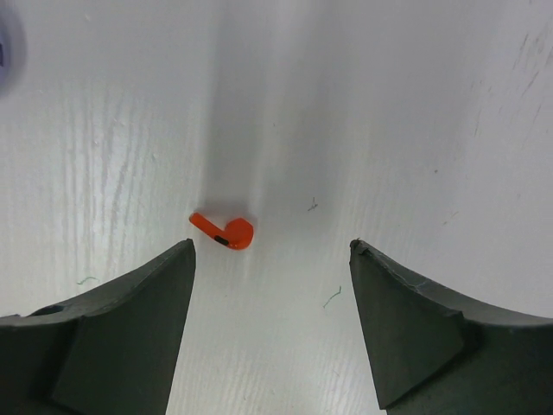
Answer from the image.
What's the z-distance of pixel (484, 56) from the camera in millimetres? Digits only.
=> 171
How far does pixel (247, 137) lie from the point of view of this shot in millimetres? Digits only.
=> 165
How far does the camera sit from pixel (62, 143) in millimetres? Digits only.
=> 153
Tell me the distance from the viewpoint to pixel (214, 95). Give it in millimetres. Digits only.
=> 157
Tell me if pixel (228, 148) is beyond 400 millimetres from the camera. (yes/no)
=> no
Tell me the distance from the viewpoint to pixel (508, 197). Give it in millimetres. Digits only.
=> 199
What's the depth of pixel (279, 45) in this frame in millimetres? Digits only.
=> 154
